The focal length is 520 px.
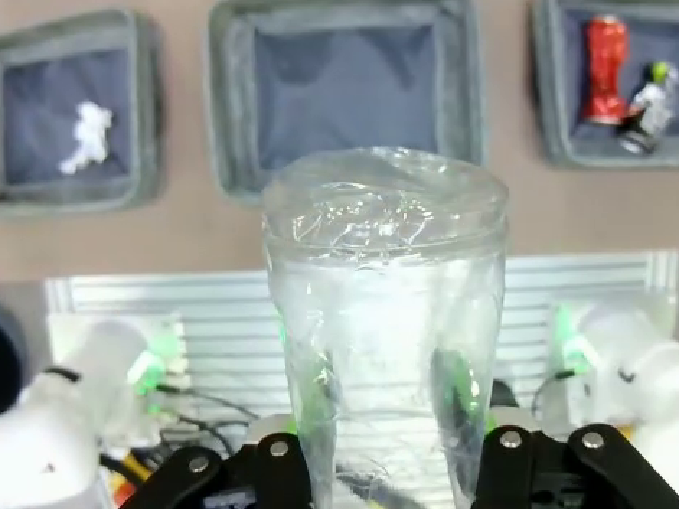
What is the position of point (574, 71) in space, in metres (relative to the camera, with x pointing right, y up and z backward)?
(0.278, 0.220, -0.560)

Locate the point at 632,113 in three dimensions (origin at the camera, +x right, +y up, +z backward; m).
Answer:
(0.345, 0.169, -0.543)

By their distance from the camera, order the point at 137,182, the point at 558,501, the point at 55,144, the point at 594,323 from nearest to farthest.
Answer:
the point at 558,501, the point at 137,182, the point at 55,144, the point at 594,323

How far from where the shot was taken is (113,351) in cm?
74.0

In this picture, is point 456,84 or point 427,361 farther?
point 456,84

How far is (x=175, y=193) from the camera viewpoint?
0.62 m

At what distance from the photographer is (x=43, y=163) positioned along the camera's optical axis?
0.61 metres

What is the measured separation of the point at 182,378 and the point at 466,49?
642 millimetres

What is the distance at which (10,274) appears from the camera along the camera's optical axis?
64.9 centimetres

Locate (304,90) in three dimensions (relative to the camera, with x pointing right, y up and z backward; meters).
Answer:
(-0.041, 0.188, -0.584)

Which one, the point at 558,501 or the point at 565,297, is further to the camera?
the point at 565,297

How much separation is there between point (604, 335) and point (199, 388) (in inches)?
25.37

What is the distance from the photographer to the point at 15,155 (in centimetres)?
60.9

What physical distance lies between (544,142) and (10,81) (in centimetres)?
69.8

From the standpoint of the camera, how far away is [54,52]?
0.58 m

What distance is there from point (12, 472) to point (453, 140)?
61.0 cm

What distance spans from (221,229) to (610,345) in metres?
0.57

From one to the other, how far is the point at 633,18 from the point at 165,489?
0.69 m

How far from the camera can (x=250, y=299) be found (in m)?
0.80

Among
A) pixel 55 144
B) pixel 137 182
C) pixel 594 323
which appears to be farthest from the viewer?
pixel 594 323

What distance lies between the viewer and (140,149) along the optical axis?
53.3 cm

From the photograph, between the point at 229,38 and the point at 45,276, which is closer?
the point at 229,38

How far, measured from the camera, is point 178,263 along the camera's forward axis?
63.7 centimetres
